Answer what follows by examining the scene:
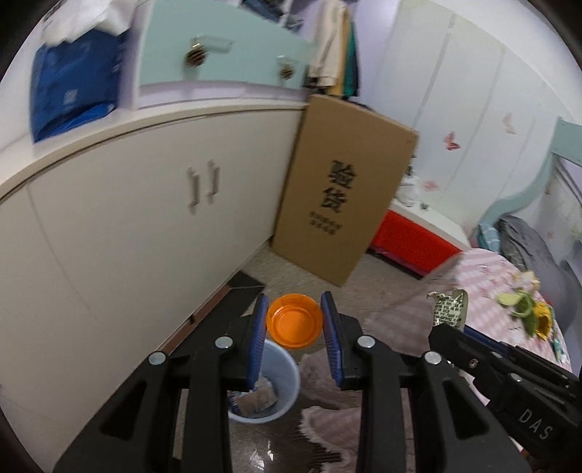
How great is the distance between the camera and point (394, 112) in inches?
45.18

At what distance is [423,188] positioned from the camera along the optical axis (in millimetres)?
1325

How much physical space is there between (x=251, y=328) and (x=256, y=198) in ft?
2.544

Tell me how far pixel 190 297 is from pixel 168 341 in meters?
0.199

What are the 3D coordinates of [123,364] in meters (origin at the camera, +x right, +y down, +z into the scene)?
(-0.507, 0.362, 0.451)

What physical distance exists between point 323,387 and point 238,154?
0.656 meters

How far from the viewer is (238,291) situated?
985 mm

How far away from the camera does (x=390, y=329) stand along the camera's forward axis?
0.316 meters

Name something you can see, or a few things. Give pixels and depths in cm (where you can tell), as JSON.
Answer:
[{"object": "tall cardboard box", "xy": [342, 189], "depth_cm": 87.6}, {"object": "pale blue trash bin", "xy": [278, 382], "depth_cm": 61.9}, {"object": "wrapper", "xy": [448, 311]}, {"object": "orange plastic lid", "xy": [294, 321], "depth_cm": 11.6}]

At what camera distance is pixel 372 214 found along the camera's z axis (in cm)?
88.4

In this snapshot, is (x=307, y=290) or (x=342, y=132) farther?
(x=307, y=290)

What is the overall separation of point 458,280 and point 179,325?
0.827 metres

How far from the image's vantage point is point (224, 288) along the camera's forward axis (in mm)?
965

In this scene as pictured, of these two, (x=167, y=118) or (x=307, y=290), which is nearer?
(x=167, y=118)

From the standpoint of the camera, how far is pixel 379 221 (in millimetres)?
889

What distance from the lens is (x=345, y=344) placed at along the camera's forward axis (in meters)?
0.077

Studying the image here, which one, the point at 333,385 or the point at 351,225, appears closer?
the point at 333,385

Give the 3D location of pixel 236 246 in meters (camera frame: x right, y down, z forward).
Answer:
(-0.222, 0.014, 0.868)
